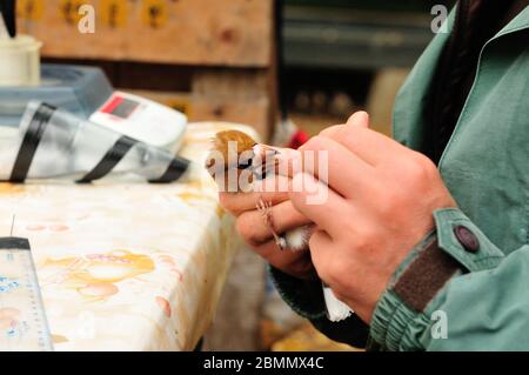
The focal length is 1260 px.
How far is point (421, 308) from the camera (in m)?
0.669
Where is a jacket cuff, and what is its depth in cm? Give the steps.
Position in the image: (429, 280)
Edges: (375, 348), (473, 223)
Apparent size = sqrt((473 - 375)^2 + (348 - 223)^2) = 159 px
True size ≈ 8.5 cm
Depth = focal length * true size / apparent size = 1260 * 8.5 / 159 = 67.4 cm
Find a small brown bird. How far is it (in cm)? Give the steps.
Position in the image: (246, 173)
Edges: (220, 133), (345, 316)
Apparent size = sqrt((345 - 220)^2 + (316 - 133)^2) = 222 px
True size ≈ 13.3 cm
Depth = focal length * true size / apparent size = 1260 * 13.3 / 222 = 75.5 cm
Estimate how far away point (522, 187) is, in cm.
75.5
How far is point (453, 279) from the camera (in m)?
0.668
